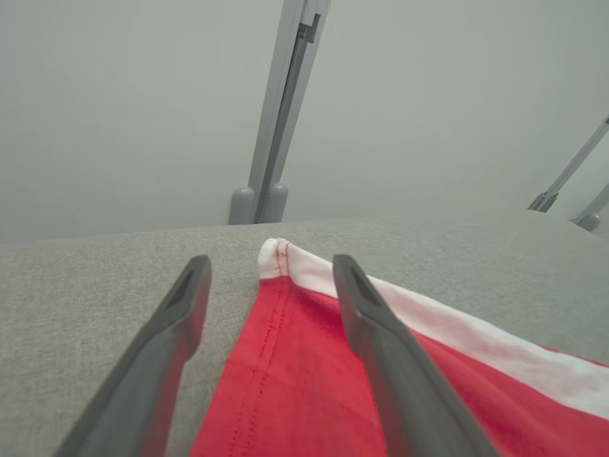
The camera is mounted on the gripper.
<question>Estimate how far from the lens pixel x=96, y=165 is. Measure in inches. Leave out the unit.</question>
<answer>15.7</answer>
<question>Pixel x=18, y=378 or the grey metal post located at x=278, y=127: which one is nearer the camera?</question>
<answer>pixel x=18, y=378</answer>
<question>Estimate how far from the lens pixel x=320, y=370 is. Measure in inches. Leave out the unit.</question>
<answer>5.6</answer>
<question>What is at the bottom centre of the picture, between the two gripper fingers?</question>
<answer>It is a piece of red cloth with a white band along its edge.</answer>
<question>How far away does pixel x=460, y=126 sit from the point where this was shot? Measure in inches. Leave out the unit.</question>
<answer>27.2</answer>
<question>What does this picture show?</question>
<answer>Two dark gripper fingers reach toward a red and white piece of cloth lying on a grey surface, with a plain pale wall and metal posts behind.</answer>
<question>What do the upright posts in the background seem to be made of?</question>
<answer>Grey metal.</answer>
